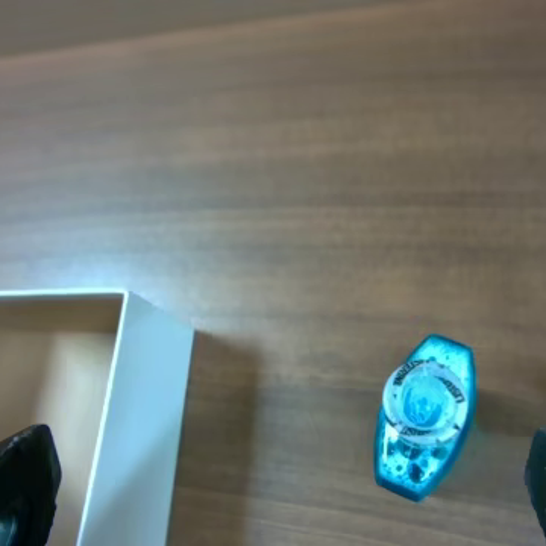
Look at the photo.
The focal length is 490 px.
Would someone who claims the blue mouthwash bottle at x=428, y=389 lies right of the image centre be mistaken?
no
With col = int(2 * x / width), which index would the box at x=69, y=358 get, column 1 or column 0?
column 0
After mirroring the image top-to-bottom, is the blue mouthwash bottle at x=428, y=389 on the left or right side?
right
